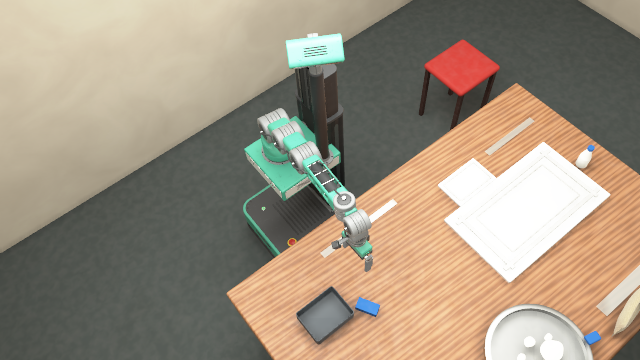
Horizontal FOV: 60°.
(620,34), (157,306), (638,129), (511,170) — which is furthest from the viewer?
(620,34)

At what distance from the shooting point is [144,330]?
2914mm

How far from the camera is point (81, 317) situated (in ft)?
9.744

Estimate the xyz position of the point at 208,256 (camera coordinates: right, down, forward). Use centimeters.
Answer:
(-62.6, 43.0, 311.8)

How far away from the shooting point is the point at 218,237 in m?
3.177

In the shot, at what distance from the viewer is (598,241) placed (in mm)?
2248

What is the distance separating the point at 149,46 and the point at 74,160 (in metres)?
0.780

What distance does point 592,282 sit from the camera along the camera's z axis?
7.087 ft

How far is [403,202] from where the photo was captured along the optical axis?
239.0 centimetres

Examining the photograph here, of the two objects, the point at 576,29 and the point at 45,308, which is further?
the point at 576,29

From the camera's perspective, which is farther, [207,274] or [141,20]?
[207,274]

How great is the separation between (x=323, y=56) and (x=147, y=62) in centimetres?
151.2

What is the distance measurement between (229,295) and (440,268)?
2.788ft

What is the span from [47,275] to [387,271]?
200.8 cm

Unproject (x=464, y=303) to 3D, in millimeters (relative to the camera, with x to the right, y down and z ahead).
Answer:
(558, 477, 2144)

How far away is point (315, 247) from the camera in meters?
2.301

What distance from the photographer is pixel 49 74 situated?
2.620 meters

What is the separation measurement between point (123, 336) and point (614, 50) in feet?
11.705

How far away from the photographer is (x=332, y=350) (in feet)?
6.813

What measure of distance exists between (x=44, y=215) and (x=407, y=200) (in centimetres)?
214.1

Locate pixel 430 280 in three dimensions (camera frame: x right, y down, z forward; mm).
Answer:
(438, 398, 2200)

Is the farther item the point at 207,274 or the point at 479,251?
the point at 207,274

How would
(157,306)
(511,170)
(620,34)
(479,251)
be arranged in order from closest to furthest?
(479,251) → (511,170) → (157,306) → (620,34)
